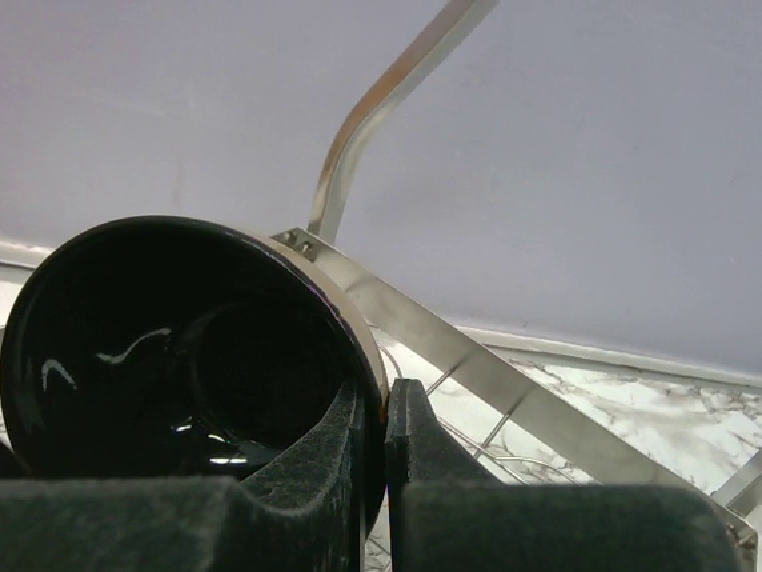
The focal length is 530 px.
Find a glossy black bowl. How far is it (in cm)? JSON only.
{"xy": [175, 346], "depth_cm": 17.2}
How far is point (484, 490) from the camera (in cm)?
3.4
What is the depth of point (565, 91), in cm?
33.1
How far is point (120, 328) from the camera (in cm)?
15.8
